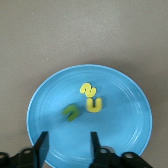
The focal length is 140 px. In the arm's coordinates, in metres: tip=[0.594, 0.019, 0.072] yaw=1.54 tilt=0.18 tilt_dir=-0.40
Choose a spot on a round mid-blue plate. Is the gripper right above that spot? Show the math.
Round mid-blue plate: pixel (119, 120)
Where the gripper would land: (74, 113)
Error right in the image ≈ 0.076 m
Error up in the image ≈ -0.015 m
Image right, in the arm's axes = (cos(yaw), sin(yaw)) = (cos(1.54), sin(1.54)) = (0.031, 1.000)
Image up, in the arm's axes = (-sin(yaw), cos(yaw)) = (-1.000, 0.031)
Move = error right · image right + error up · image up = 0.076 · (0.031, 1.000) + (-0.015) · (-1.000, 0.031) = (0.017, 0.076) m
Target = tip + move = (0.594, 0.019) + (0.017, 0.076) = (0.611, 0.095) m
Length of the move = √(0.017² + 0.076²) = 0.078 m
Lined up (within 0.02 m)? 0.078 ≥ 0.02, so no
